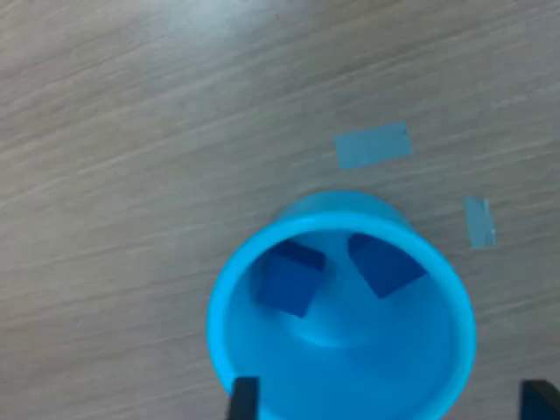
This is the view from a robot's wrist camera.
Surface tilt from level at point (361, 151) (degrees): 1
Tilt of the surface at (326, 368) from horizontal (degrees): 87
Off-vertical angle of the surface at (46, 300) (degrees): 90
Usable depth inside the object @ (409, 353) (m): 0.072
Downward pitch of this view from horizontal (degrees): 73
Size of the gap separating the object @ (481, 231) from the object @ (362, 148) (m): 0.034
